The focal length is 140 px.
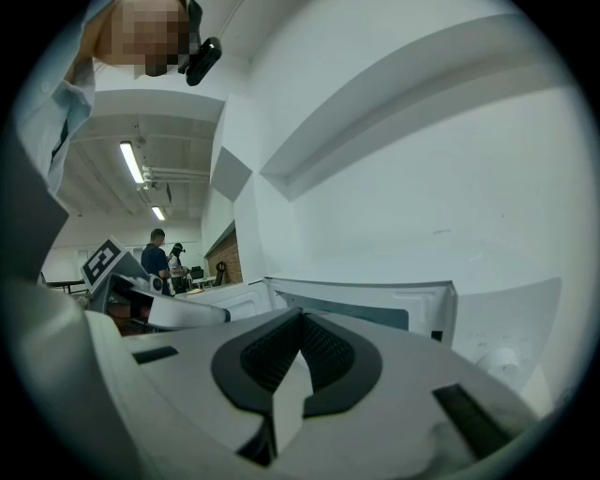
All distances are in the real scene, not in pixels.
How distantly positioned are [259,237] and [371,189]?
1.514 ft

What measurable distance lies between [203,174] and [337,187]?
2.70 metres

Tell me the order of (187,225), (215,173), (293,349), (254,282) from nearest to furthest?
(293,349)
(254,282)
(215,173)
(187,225)

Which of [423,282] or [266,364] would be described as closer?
[266,364]

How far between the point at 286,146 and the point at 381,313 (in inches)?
25.76

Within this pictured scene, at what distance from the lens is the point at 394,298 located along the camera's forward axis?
128 mm

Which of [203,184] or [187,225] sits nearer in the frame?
[203,184]

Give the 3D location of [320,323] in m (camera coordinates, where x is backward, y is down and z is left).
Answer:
(-0.077, 0.051, -0.011)

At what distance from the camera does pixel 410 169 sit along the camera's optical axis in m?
0.30

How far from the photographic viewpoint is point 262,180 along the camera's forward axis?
24.74 inches

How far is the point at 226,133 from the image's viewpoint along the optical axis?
0.55 meters

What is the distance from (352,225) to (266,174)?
1.538 ft

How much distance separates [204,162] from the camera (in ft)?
7.04

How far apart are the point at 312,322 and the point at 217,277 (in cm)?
246.8

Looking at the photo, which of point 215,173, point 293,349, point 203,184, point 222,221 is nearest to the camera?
point 293,349

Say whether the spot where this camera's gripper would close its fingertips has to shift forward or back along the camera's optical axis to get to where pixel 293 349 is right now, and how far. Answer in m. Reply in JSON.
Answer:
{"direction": "back", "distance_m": 0.020}

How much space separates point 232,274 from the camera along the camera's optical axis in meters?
1.78

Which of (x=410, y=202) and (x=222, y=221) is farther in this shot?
(x=222, y=221)

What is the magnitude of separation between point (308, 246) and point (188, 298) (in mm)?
479

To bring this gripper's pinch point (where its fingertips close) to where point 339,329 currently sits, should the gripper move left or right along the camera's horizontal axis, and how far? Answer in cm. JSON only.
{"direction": "right", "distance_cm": 2.8}

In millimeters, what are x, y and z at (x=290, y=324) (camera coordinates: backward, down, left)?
(-83, 56, 7)

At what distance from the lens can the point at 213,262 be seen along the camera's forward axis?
10.234ft

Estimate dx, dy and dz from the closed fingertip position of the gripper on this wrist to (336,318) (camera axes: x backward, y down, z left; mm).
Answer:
(24, -1, -29)

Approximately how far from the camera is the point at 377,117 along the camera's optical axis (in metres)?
0.34

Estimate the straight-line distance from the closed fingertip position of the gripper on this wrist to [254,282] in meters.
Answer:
0.22

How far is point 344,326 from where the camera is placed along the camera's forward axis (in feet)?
0.24

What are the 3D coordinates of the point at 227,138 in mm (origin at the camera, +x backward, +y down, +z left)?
(-548, -476, 353)
